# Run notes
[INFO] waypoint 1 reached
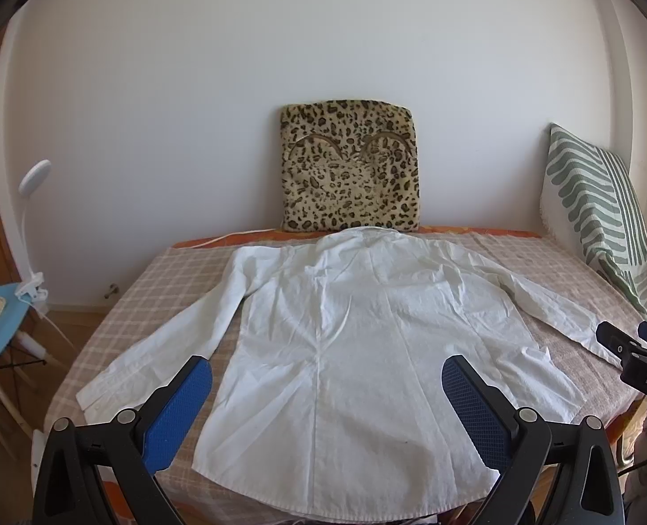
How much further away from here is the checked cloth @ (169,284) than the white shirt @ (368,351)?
19.1 cm
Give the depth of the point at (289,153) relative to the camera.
67.7 cm
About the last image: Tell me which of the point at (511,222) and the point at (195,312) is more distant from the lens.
the point at (511,222)
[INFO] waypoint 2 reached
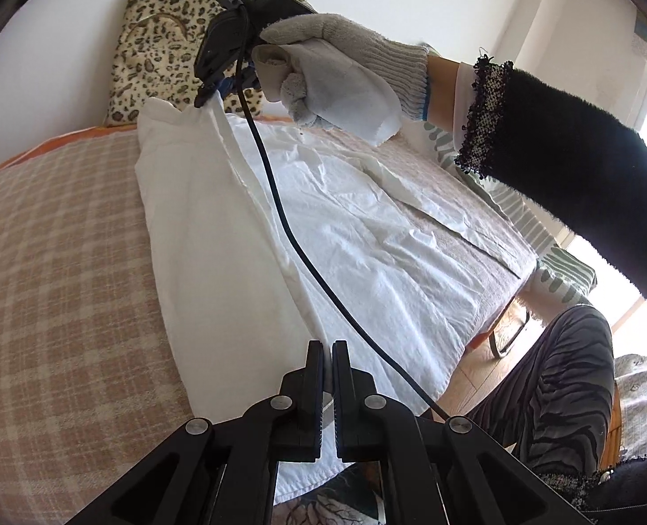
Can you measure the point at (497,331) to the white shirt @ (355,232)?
91.7 cm
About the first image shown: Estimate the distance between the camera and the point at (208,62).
58.4 cm
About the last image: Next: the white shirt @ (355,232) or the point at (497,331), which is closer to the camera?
the white shirt @ (355,232)
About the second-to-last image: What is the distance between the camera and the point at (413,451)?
20.0 cm
